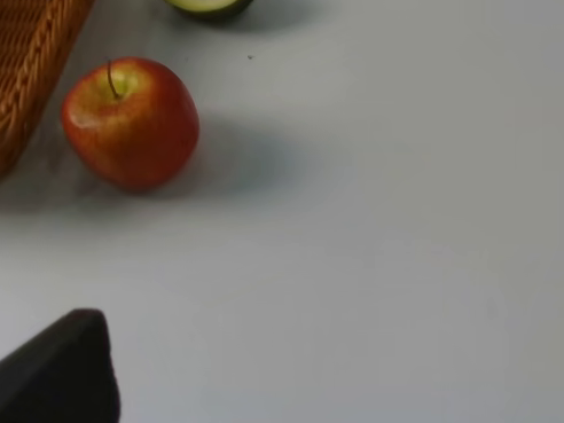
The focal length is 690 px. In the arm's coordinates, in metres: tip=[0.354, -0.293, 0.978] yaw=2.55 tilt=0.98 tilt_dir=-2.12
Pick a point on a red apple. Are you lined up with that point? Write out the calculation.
Red apple: at (132, 124)
Going straight down, the gripper lands: below the picture
Offset right in the picture ≈ -0.150 m
Offset up in the picture ≈ 0.203 m
Picture right, in the arm's axes = (cos(yaw), sin(yaw)) = (cos(2.55), sin(2.55)) = (-0.830, 0.558)
Picture up, in the arm's axes = (-sin(yaw), cos(yaw)) = (-0.558, -0.830)
Move = offset right * picture right + offset up * picture up = -0.150 * (-0.830, 0.558) + 0.203 * (-0.558, -0.830) = (0.011, -0.252) m
Target = tip + move = (0.354, -0.293) + (0.011, -0.252) = (0.365, -0.545) m
Distance to move = sqrt(0.011^2 + (-0.252)^2) = 0.252 m
Lined up (within 0.02 m)? 0.252 >= 0.02, so no
